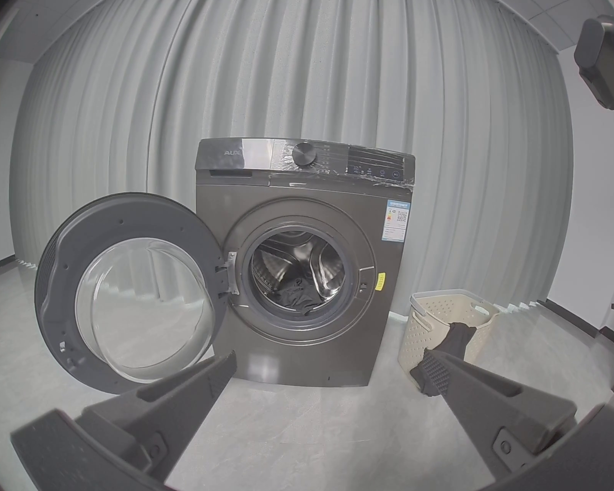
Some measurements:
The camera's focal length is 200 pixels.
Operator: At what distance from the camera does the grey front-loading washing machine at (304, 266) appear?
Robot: 85.0 centimeters.
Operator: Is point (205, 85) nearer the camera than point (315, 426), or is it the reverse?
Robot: Point (315, 426).
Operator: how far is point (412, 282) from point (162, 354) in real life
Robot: 139.2 centimeters.
